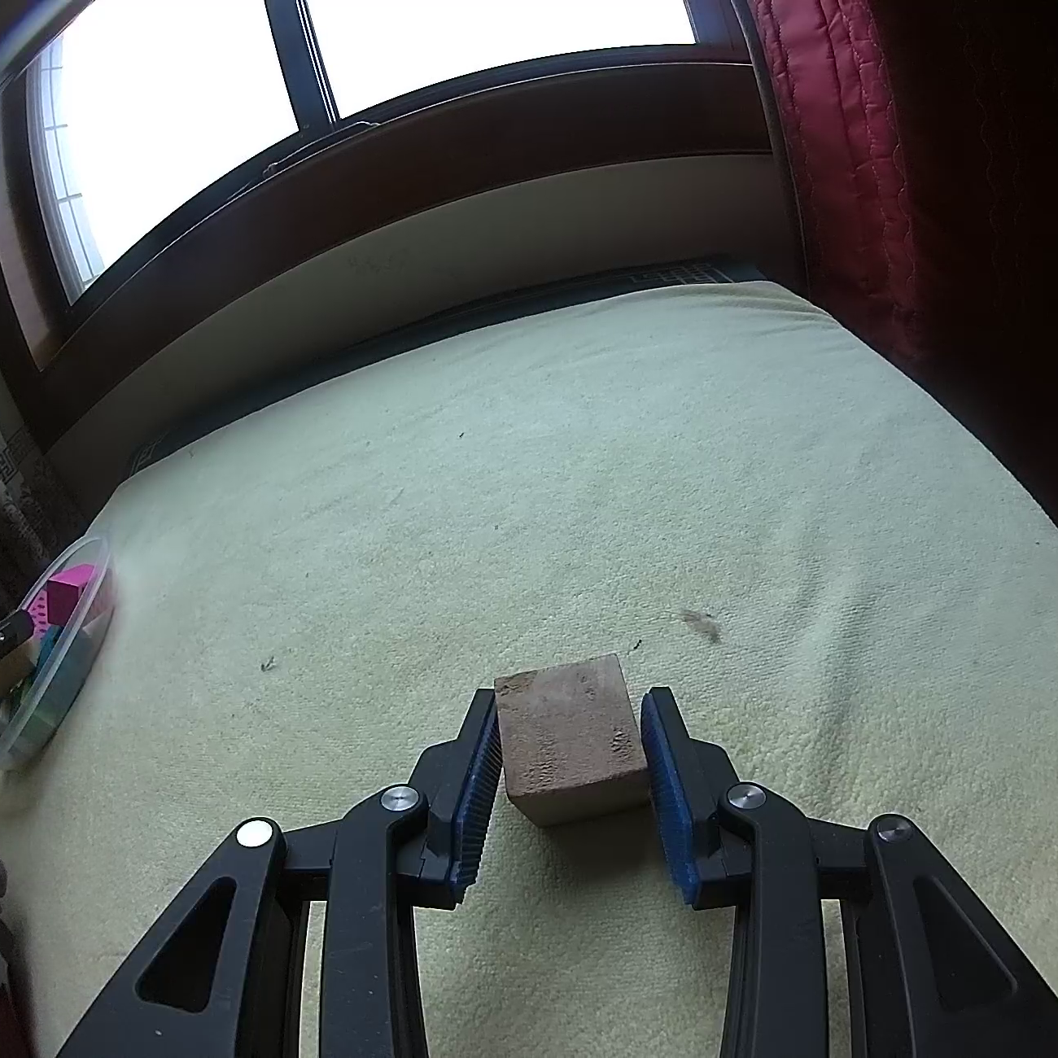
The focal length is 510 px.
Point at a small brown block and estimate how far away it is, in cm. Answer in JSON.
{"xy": [571, 751], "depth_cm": 10.9}
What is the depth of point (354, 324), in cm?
44.3
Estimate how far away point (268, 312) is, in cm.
40.9
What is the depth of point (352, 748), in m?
0.17
